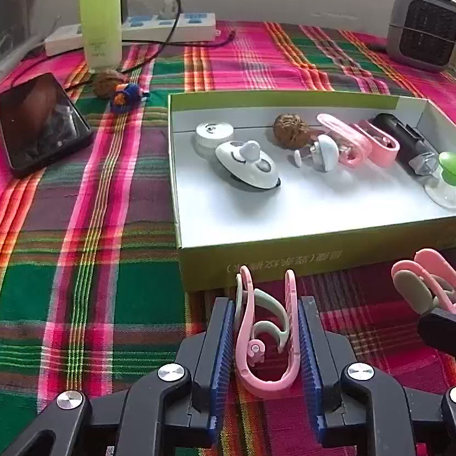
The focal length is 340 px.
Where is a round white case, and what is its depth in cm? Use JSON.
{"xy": [247, 166], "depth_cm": 20.2}
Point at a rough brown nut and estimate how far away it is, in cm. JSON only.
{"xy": [291, 130], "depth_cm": 23.7}
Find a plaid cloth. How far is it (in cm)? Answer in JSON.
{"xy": [44, 287], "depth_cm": 15.5}
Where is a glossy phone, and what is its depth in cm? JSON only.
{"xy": [42, 120], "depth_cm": 24.0}
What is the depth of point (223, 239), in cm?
18.9
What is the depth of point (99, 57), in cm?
31.5
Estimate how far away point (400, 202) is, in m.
0.229
